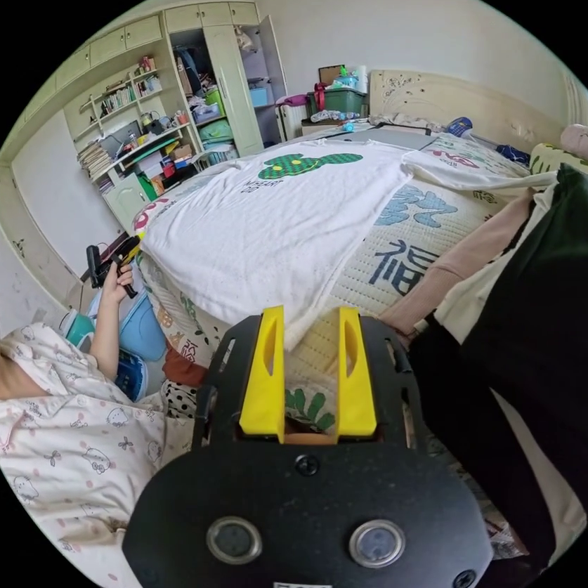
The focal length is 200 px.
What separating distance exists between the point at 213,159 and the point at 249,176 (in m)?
3.41

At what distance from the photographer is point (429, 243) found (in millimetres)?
324

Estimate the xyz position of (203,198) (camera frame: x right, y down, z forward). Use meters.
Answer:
(-0.355, -0.377, 0.697)

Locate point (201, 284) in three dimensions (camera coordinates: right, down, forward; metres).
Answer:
(-0.175, -0.021, 0.356)

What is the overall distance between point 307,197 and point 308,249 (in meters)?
0.22

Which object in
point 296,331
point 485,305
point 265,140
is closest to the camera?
point 485,305

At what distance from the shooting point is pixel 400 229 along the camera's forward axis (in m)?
0.36

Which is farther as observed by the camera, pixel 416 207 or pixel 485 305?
pixel 416 207

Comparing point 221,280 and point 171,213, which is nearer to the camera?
point 221,280

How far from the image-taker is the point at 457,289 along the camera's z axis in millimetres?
151

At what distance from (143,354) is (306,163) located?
151.0 cm

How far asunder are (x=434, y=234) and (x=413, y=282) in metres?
0.16

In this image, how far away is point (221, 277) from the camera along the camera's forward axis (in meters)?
0.35

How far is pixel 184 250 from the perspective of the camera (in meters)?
0.46

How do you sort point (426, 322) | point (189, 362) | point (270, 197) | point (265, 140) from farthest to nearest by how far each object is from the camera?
point (265, 140), point (189, 362), point (270, 197), point (426, 322)

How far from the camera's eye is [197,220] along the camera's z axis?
0.56m

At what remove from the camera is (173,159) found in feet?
9.31

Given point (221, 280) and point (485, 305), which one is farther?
point (221, 280)

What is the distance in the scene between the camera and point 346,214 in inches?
15.80

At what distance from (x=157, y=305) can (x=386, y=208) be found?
1.02 meters

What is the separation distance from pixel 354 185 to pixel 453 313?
1.513 ft

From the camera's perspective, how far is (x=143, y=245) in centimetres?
60.4

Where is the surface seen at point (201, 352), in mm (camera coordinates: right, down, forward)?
(-360, 217, 707)
